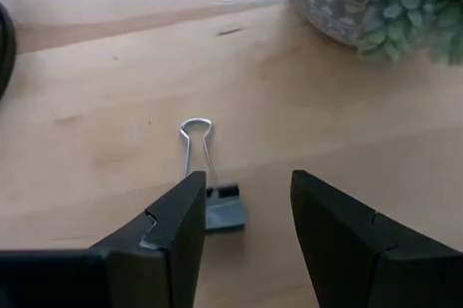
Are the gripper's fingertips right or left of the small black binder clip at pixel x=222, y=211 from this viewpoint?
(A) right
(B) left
A
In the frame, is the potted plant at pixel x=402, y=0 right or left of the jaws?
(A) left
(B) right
B
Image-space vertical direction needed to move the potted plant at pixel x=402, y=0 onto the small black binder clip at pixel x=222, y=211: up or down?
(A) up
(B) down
B
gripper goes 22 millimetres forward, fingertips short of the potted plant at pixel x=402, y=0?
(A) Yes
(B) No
B
